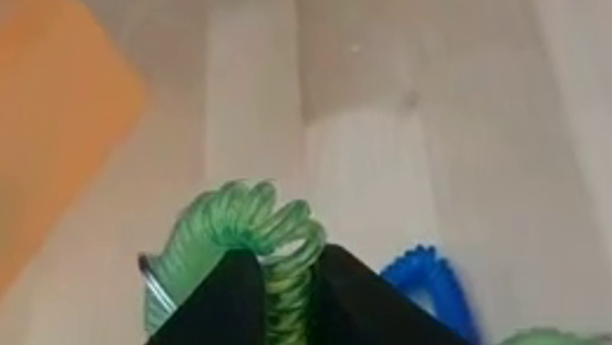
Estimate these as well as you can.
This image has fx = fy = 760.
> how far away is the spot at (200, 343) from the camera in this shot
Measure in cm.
7.4
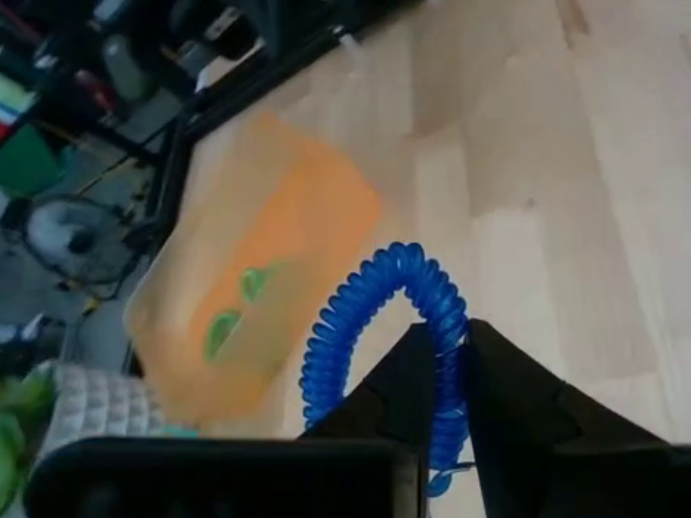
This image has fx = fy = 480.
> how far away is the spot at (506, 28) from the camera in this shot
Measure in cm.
39.9
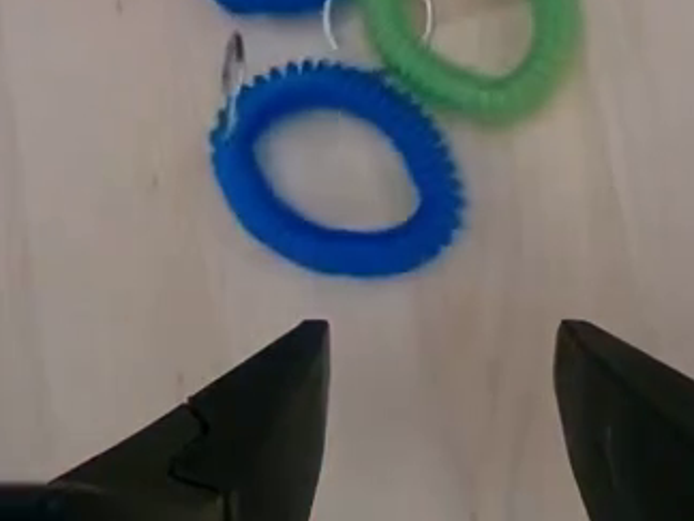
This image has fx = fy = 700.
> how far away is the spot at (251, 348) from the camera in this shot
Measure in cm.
16.0
